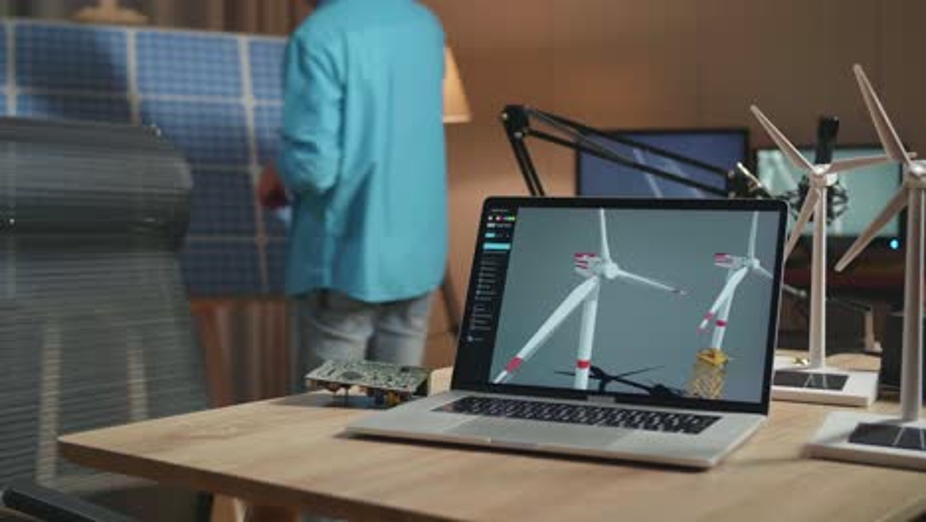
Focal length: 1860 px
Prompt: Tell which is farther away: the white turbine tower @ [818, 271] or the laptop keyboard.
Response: The white turbine tower, it's more distant.

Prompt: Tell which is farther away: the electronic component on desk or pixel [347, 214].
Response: Pixel [347, 214], it's more distant.

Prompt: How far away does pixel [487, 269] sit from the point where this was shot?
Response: It's about 1.99 m away.

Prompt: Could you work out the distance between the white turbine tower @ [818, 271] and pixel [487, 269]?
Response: Around 0.40 m.

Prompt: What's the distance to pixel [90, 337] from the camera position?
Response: About 2.20 m from the camera.

